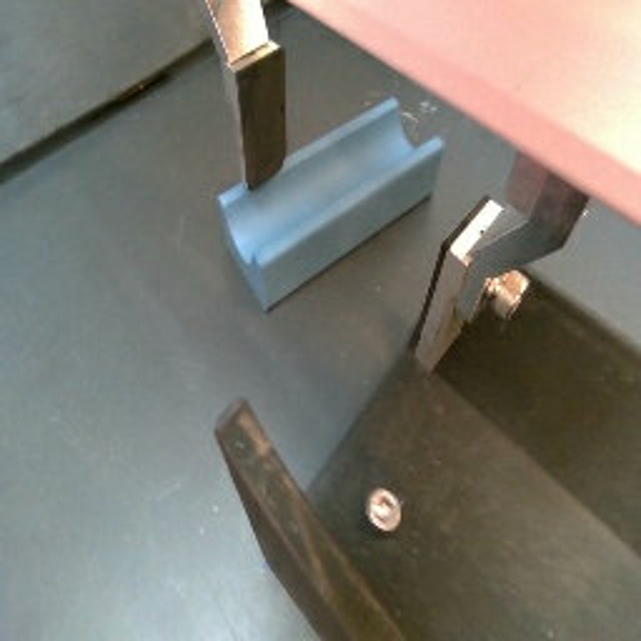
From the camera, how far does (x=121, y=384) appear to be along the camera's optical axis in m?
0.154

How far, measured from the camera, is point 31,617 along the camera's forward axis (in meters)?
0.119

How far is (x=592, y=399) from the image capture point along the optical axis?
12.2 cm

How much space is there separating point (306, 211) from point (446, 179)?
0.268 ft

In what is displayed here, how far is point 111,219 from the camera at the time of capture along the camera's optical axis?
19.6 centimetres

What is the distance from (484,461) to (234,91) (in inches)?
5.04

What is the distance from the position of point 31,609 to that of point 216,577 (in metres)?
0.057

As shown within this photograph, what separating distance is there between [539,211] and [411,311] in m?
0.084

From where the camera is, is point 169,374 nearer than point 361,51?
Yes

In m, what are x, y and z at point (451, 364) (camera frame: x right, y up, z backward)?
(0.051, -0.011, -0.144)

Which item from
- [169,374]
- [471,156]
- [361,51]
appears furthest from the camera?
[361,51]

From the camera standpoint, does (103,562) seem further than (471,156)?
No

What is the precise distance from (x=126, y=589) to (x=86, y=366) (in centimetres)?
7.0

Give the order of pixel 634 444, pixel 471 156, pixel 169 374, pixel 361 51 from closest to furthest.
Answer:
pixel 634 444, pixel 169 374, pixel 471 156, pixel 361 51

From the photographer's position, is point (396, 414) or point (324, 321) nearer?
point (396, 414)

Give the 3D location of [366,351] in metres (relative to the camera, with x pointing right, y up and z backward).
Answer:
(0.022, -0.009, -0.159)

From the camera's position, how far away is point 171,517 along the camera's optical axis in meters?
0.131

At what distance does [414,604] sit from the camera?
11.3cm

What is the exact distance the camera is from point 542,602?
112 mm

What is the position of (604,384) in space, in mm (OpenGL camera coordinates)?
(90, -14, -120)

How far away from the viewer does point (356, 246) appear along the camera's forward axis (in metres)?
0.186

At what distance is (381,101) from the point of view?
24.0 cm

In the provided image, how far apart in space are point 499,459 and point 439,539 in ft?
0.100
